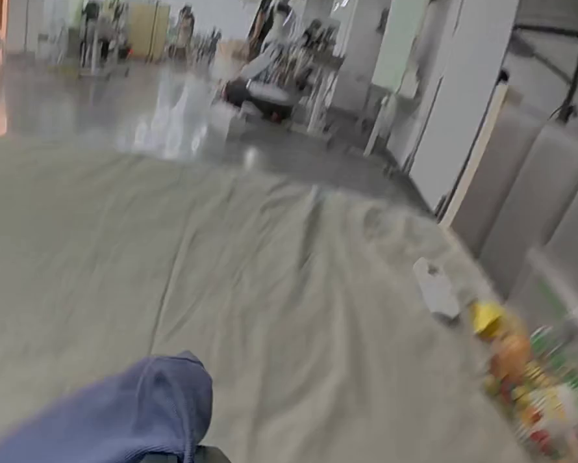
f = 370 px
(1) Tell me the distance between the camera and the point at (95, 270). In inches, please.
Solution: 15.4
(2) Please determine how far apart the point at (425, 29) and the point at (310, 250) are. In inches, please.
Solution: 141.8
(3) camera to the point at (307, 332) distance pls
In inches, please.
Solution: 16.3
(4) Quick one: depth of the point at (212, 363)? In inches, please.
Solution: 13.0
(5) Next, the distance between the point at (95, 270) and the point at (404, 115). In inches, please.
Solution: 145.5
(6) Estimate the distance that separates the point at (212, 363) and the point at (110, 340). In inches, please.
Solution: 4.1
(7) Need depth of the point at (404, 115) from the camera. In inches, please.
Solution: 141.1
